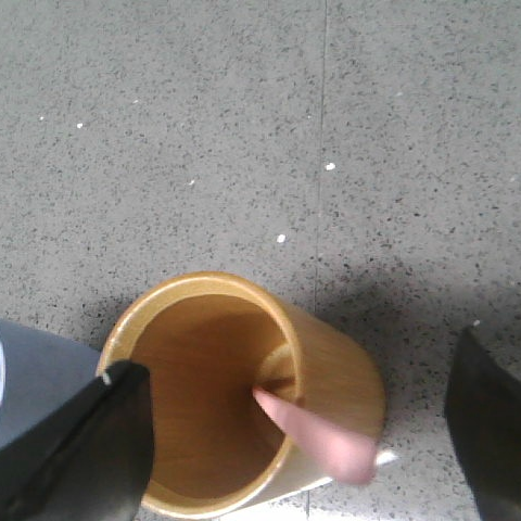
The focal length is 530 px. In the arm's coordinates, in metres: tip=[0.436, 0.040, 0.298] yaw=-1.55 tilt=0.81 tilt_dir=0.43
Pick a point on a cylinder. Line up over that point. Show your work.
Cylinder: at (332, 370)
Where the gripper would land: (311, 397)
Error right in the picture ≈ -0.020 m (measured parallel to the ground, though from here the point appears right of the landing spot)
Error up in the picture ≈ 0.016 m
Picture right, in the arm's axes = (cos(yaw), sin(yaw)) = (cos(-1.55), sin(-1.55)) = (0.021, -1.000)
Picture up, in the arm's axes = (-sin(yaw), cos(yaw)) = (1.000, 0.021)
Move = error right × picture right + error up × picture up = -0.020 × (0.021, -1.000) + 0.016 × (1.000, 0.021) = (0.016, 0.020) m
Goal = tip + move = (0.436, 0.040) + (0.016, 0.020) = (0.452, 0.060) m
Distance to move = √(0.016² + 0.020²) = 0.026 m
Lined up before moving (within 0.02 m)? 0.026 ≥ 0.02, so no
